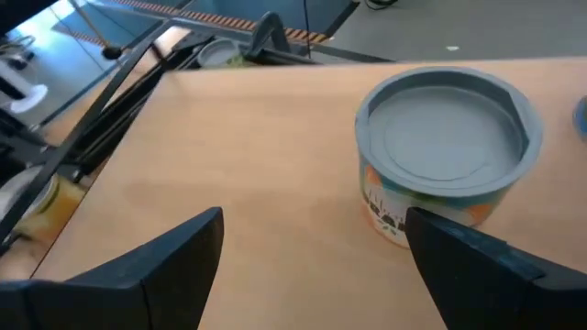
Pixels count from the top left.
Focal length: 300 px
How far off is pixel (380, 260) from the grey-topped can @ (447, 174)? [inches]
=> 2.4 inches.
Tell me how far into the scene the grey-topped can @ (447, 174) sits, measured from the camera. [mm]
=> 105 millimetres.
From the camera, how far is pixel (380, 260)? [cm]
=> 14.6 centimetres.
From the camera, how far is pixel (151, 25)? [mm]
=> 2460 millimetres.
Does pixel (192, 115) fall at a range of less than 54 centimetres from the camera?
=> Yep.
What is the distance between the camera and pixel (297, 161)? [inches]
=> 7.5 inches.
